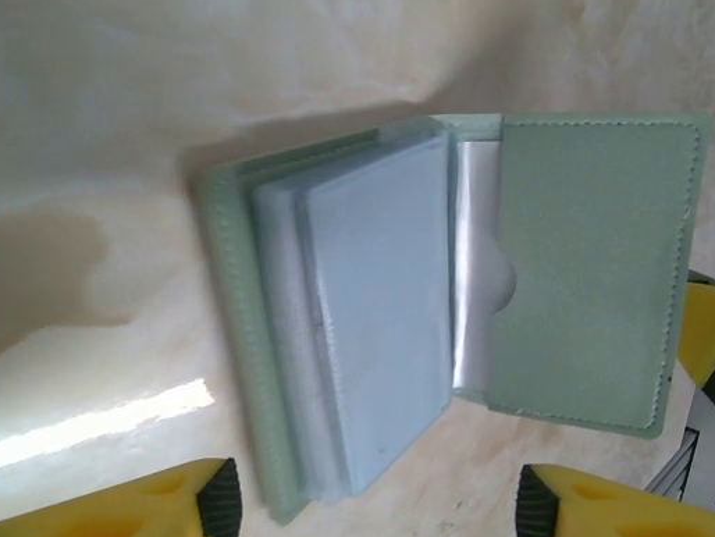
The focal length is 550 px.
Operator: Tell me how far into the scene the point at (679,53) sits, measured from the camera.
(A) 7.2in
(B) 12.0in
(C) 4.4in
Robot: B
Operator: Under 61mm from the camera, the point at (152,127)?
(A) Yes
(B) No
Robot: B
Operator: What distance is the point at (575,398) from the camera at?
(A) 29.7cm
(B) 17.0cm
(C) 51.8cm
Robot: B
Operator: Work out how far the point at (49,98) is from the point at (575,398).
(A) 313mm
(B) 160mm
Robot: B
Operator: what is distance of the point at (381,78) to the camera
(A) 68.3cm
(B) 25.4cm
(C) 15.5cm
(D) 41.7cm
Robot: C
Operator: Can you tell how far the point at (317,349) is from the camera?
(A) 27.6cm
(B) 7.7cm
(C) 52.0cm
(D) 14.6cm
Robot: D
